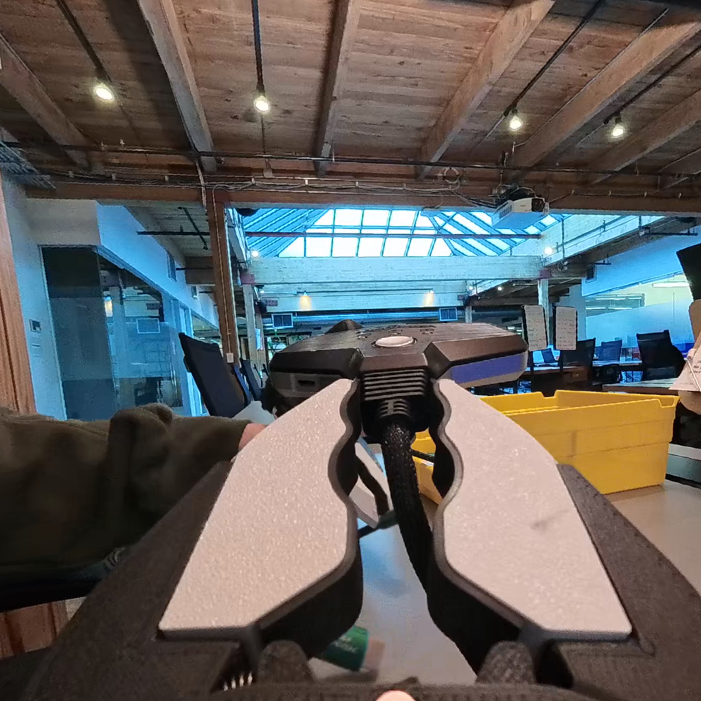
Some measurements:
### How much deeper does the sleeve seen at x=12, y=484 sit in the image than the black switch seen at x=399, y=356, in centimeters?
Around 20.9 cm deeper.

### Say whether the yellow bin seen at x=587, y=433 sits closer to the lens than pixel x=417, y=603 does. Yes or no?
No

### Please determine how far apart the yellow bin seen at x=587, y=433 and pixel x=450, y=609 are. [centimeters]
About 43.5 cm.

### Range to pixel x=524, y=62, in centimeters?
Somewhere near 418.8 cm.

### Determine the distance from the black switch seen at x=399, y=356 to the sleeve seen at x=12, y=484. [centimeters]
~35.3 cm

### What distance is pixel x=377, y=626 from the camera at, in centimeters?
24.3 cm from the camera.

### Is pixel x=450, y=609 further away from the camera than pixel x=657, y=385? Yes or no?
No

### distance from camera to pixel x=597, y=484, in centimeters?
That's 43.9 cm.

